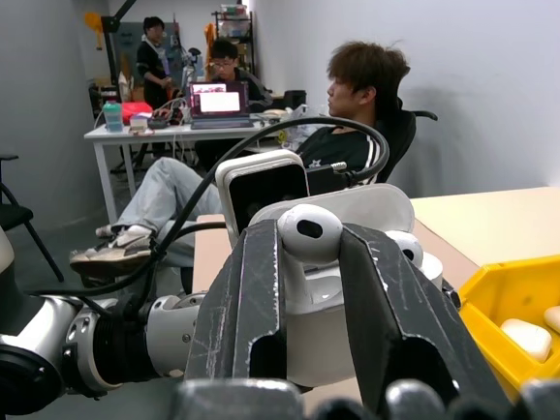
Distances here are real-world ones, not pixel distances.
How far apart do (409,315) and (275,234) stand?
0.03m

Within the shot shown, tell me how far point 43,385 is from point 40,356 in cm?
1.9

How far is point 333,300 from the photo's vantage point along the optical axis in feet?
0.37

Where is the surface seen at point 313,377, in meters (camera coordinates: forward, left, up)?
(0.119, -0.010, -0.053)

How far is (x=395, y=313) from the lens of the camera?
0.203ft

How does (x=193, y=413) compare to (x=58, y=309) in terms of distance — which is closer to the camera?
(x=193, y=413)

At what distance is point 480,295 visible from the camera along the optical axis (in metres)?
0.37

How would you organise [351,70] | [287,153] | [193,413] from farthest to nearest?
[351,70]
[287,153]
[193,413]

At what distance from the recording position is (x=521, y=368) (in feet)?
0.97

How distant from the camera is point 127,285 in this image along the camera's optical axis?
25.9cm

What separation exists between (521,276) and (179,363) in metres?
0.34

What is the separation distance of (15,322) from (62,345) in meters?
0.03

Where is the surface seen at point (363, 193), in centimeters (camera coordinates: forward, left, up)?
(13.6, -3.0, 0.6)

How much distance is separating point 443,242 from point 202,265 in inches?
14.82

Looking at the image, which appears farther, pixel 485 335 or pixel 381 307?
pixel 485 335

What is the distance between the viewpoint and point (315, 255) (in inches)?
3.81

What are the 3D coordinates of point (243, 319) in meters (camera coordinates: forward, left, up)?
(0.060, 0.006, -0.017)

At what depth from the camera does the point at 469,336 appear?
6.1 centimetres

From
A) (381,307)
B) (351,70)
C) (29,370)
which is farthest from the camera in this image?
(351,70)

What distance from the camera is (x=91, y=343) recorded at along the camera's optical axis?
25.0 centimetres

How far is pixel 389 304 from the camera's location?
0.06 meters

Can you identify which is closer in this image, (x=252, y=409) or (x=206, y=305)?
(x=252, y=409)

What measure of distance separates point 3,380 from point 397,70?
1.12m
